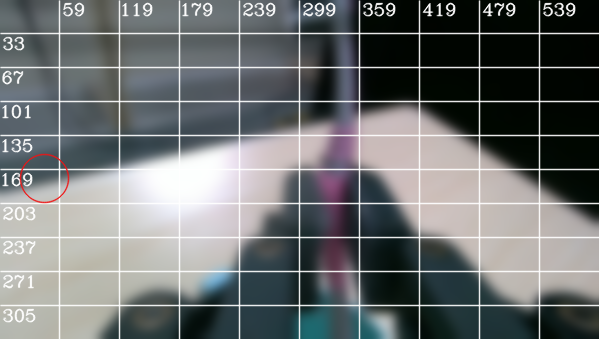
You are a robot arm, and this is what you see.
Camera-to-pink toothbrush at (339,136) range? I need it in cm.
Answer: 9.6
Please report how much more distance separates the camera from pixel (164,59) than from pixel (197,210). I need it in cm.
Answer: 104.9
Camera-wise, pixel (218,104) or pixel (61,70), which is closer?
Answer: pixel (61,70)
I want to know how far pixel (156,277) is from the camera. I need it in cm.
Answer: 26.0
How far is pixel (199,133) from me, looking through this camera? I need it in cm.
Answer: 161.5
